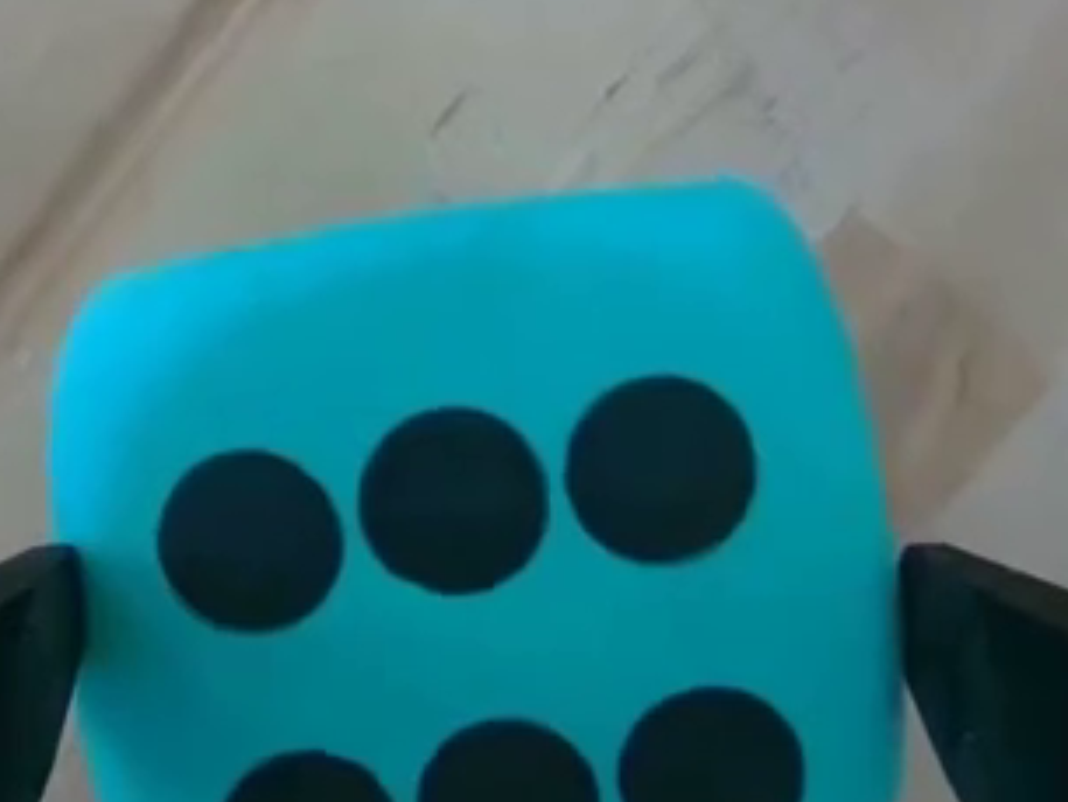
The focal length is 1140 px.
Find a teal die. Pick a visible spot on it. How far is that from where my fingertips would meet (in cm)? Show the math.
Where the fingertips would meet: at (497, 586), depth ≈ 11.0 cm
Teal die: at (470, 590), depth ≈ 10.3 cm
Forward = object depth - fingertip depth = 10.3 - 11.0 = -0.7 cm
Right of the fingertips ≈ -0.3 cm
Down from the fingertips ≈ -0.1 cm
Straight-line distance = √(forward² + right² + down²) = √((-0.7)² + (-0.3)² + (-0.1)²) = 0.8 cm
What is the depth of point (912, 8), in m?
0.176
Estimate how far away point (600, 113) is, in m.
0.178
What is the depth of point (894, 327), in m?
0.181
